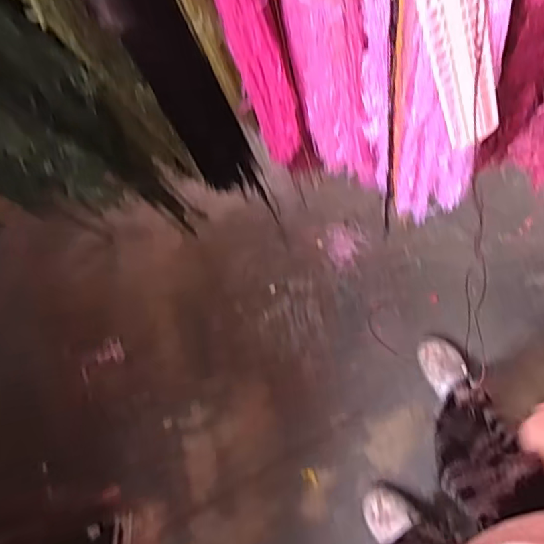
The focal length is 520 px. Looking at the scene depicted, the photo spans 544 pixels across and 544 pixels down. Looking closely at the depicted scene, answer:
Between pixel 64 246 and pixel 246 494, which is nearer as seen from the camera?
pixel 246 494

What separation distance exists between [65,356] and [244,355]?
1.353 ft

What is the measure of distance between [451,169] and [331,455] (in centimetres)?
75.6

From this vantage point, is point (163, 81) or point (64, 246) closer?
point (163, 81)

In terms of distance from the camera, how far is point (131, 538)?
1.21 meters

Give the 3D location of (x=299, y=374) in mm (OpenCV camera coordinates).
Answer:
(72, 227, 1266)

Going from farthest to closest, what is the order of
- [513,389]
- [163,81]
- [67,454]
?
[67,454] → [513,389] → [163,81]

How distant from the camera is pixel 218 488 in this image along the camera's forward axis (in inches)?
49.13

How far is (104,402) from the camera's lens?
4.410 feet

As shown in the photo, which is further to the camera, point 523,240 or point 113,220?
point 113,220

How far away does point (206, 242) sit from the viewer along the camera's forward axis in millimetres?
1369

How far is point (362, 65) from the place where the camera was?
0.52 m

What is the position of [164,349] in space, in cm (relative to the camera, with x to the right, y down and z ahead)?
(-24.4, 17.2, 136.0)

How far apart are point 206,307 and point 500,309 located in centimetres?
71.1

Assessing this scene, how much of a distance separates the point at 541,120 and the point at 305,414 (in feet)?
2.81

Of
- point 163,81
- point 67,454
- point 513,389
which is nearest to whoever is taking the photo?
point 163,81

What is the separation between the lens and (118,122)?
82.6 cm

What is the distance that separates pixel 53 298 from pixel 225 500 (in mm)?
612

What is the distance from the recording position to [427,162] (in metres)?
0.64

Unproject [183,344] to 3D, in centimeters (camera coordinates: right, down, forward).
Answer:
(-19.9, 16.1, 135.6)

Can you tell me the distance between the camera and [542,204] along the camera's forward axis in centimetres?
121.2

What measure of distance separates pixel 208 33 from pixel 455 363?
0.85 m

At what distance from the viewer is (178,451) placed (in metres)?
1.29
